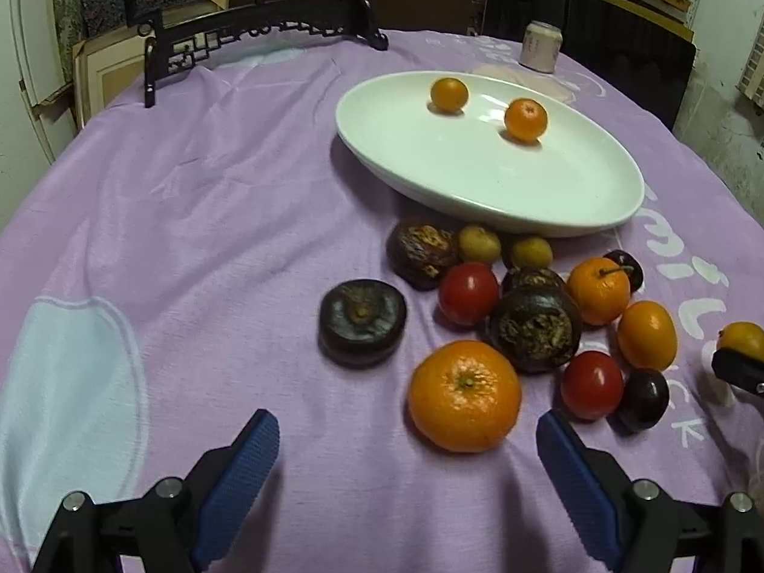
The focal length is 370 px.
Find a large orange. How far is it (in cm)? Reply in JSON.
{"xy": [465, 390], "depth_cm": 13.1}
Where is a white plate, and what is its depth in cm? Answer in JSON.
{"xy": [576, 183], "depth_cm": 27.6}
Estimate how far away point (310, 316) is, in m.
0.178
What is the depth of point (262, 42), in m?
0.450
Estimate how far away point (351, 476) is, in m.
0.134
